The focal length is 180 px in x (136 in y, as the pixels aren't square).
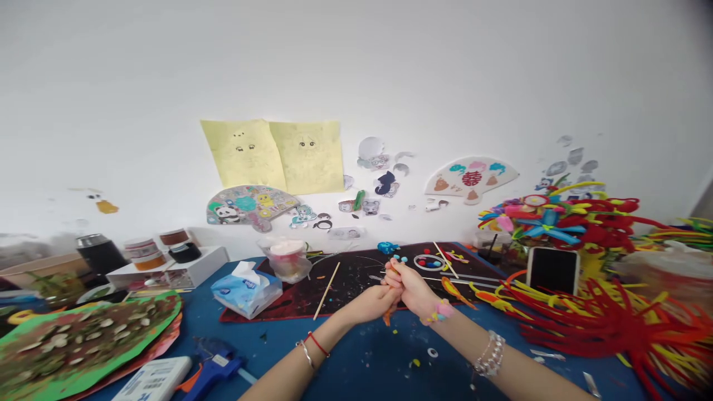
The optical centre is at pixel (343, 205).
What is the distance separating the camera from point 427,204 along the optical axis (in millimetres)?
652

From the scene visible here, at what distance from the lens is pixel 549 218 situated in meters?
0.404

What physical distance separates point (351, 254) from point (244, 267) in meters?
0.356

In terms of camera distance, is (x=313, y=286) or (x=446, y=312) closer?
(x=446, y=312)

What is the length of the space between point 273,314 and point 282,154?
0.563 metres

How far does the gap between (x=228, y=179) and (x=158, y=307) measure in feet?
1.542

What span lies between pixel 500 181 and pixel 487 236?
0.276 meters

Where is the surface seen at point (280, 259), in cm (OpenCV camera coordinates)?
(-16.3, 18.7, 45.7)

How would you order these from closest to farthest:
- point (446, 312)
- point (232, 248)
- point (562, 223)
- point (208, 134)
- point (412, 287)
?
point (446, 312) < point (412, 287) < point (562, 223) < point (208, 134) < point (232, 248)

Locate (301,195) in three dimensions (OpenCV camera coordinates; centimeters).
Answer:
(-14.8, -4.4, 61.8)

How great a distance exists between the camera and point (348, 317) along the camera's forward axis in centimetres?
27.7

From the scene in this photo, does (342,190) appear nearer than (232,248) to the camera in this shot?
Yes

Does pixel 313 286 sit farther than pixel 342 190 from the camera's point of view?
No

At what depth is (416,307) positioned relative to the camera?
0.924ft

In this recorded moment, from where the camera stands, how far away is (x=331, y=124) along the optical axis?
54.9cm

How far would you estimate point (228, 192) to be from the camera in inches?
23.61

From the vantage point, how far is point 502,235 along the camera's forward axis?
2.052ft

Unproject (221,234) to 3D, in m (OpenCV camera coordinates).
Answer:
(-0.464, 0.152, 0.669)

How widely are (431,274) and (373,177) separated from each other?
423mm

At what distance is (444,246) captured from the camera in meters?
0.649

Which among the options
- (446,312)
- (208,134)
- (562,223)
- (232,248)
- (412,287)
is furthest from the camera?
(232,248)

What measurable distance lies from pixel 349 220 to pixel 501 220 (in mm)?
428

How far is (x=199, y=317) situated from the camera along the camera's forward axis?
1.319 ft
